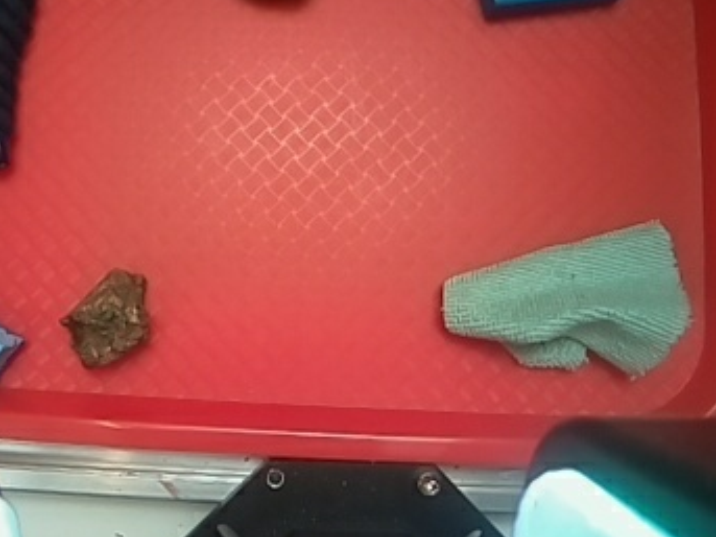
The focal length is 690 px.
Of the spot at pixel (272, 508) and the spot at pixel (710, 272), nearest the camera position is the spot at pixel (272, 508).
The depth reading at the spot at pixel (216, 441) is 11.4 inches.
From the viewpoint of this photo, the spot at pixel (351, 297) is 12.5 inches away.
